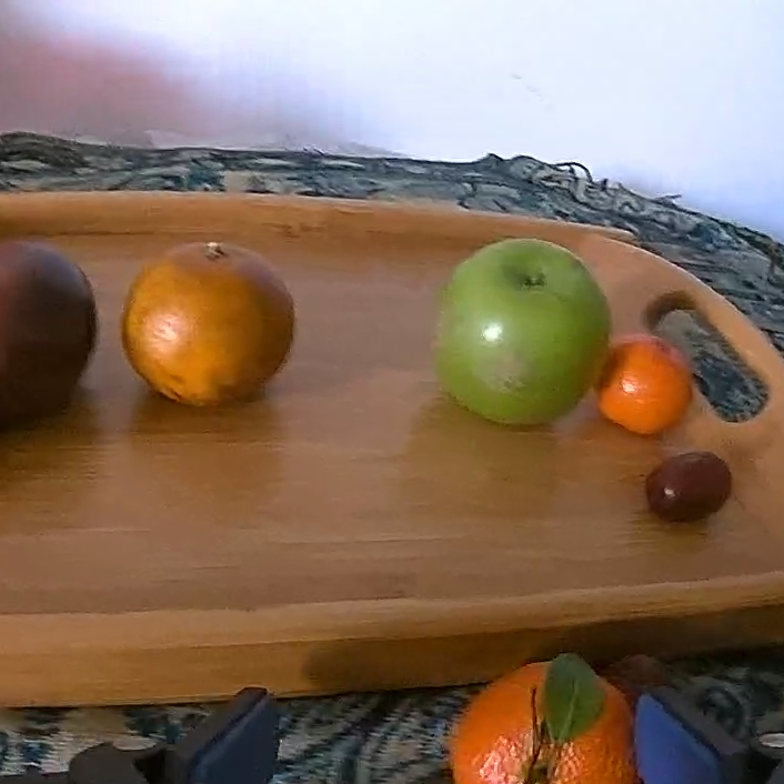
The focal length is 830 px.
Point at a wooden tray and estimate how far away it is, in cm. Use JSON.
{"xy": [245, 623], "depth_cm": 16.8}
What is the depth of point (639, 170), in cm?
68.8
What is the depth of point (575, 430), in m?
0.285
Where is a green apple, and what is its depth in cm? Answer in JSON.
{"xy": [522, 329], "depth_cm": 24.6}
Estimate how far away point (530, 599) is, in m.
0.190
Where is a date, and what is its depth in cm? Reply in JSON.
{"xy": [687, 485], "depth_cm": 24.8}
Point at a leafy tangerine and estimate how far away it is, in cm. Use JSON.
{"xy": [543, 753], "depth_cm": 15.9}
